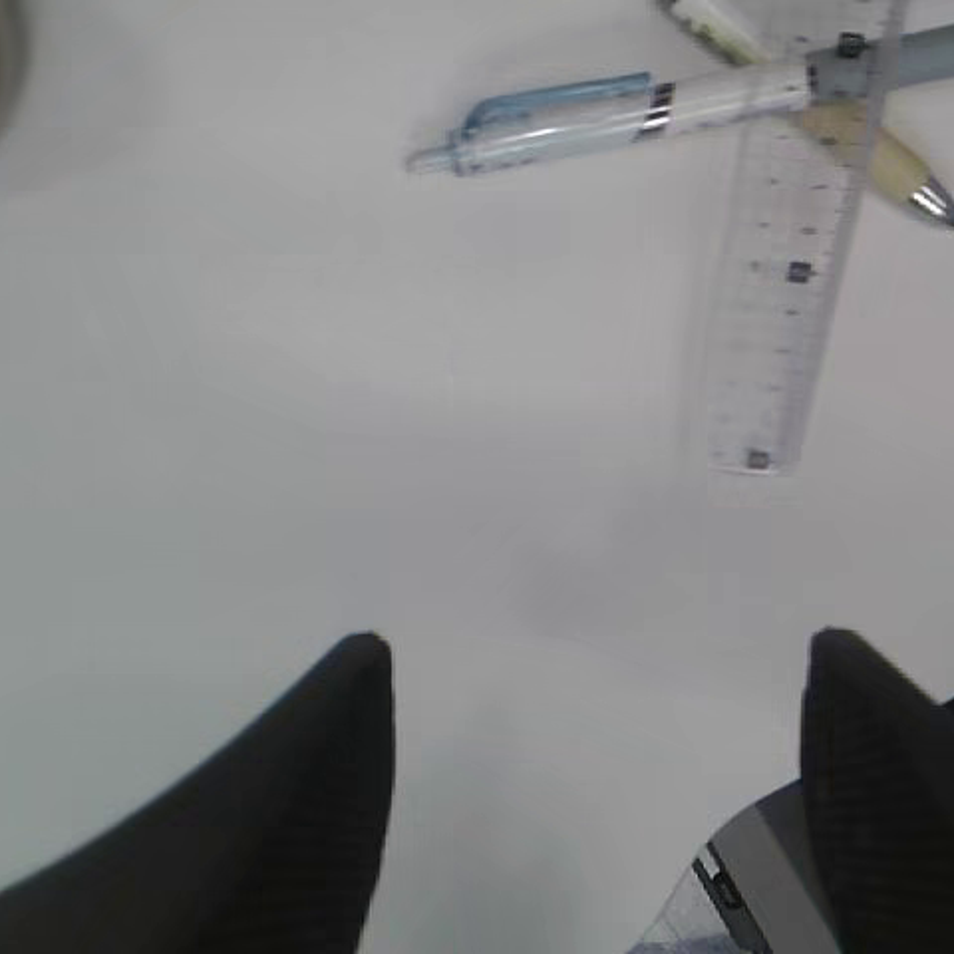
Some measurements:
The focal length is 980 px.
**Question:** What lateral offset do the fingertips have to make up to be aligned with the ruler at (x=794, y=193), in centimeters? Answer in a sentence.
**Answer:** To line the gripper up with the ruler at (x=794, y=193), it needs to move 4.8 centimeters right.

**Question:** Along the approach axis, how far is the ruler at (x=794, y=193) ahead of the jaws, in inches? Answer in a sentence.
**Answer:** Moving straight along its axis, the tool tip reaches the level of the ruler at (x=794, y=193) after 5.7 inches.

